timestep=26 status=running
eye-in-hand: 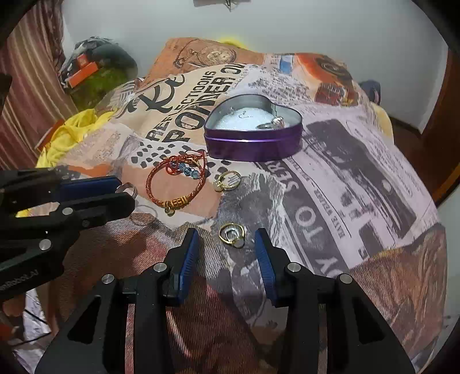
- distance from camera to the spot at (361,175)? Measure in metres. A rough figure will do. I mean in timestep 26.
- Approximately 0.14 metres
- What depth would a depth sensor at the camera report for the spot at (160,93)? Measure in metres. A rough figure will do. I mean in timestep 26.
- Approximately 0.29 metres
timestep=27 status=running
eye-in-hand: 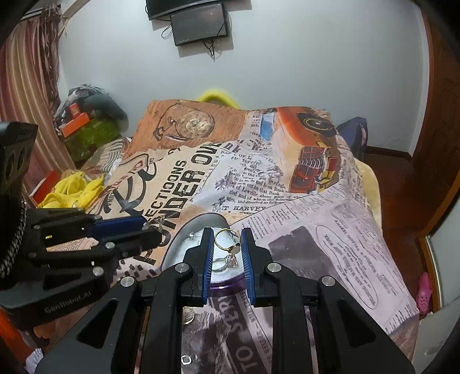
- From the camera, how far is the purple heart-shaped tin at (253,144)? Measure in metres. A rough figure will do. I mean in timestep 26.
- Approximately 0.16 metres
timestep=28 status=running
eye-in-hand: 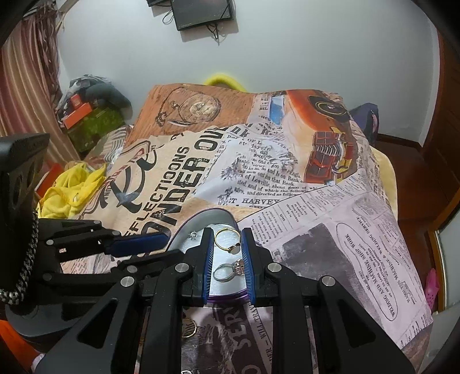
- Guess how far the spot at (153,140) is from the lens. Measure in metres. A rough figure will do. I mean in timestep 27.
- Approximately 0.55 metres
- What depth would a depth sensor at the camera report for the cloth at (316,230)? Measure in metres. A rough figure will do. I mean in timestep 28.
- Approximately 0.17 metres
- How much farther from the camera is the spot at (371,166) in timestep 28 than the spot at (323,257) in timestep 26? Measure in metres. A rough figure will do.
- 0.18 metres
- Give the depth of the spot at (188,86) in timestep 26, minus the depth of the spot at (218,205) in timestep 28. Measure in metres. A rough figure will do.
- 0.06 metres
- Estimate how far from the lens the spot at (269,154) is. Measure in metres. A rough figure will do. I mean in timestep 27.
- Approximately 0.39 metres
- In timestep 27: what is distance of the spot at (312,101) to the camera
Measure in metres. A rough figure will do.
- Approximately 1.14 metres
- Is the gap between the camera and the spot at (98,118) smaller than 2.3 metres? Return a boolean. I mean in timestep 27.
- True
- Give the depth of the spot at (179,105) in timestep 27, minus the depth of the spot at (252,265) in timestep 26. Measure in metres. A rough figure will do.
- 0.49 metres
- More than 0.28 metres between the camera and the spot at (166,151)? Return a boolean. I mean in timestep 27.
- True
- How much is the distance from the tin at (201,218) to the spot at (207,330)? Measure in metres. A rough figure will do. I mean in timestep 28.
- Approximately 0.12 metres
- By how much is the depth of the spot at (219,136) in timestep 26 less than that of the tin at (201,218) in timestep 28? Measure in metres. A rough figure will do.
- 0.03 metres
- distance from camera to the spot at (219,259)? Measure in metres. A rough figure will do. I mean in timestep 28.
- Approximately 0.16 metres
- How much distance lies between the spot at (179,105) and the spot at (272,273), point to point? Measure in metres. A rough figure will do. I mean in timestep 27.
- Approximately 0.66 metres
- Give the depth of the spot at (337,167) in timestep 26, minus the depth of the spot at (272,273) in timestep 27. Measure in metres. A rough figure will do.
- 0.07 metres
